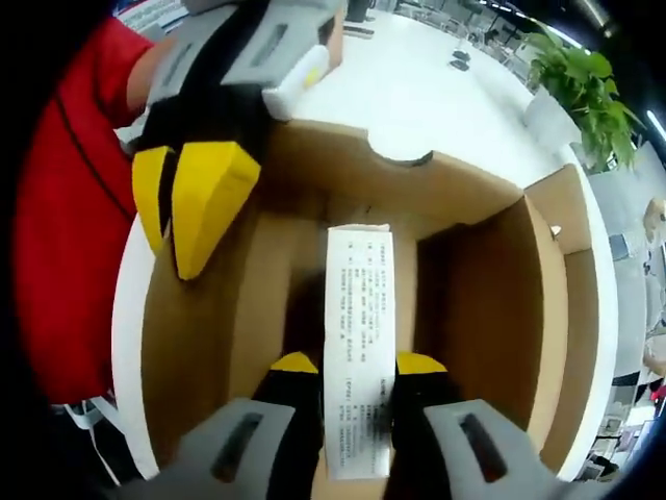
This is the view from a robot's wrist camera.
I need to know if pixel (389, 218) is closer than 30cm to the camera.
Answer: yes
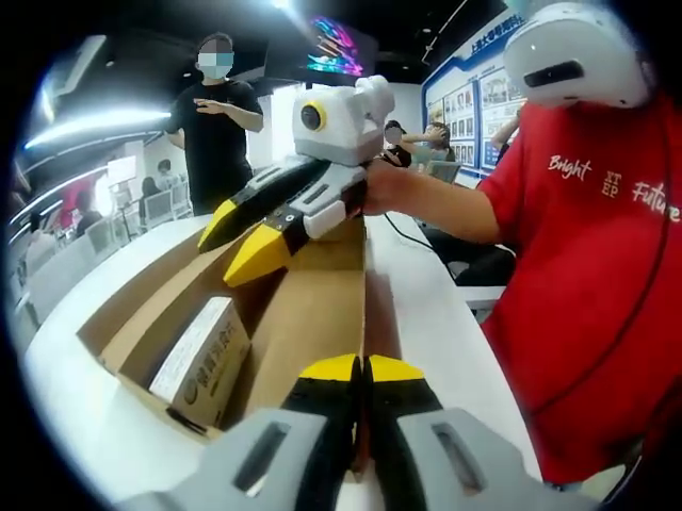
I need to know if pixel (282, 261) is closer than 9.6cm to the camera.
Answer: no
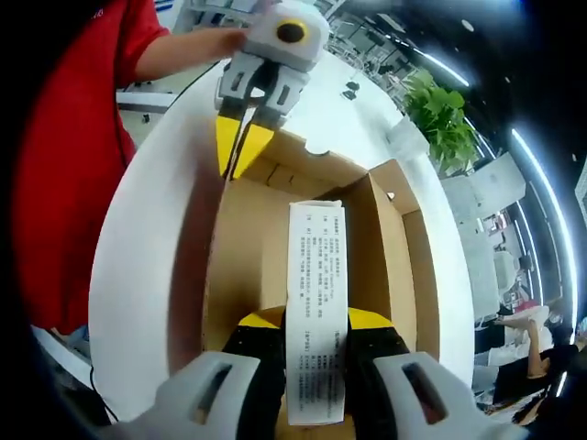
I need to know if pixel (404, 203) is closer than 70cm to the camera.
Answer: yes
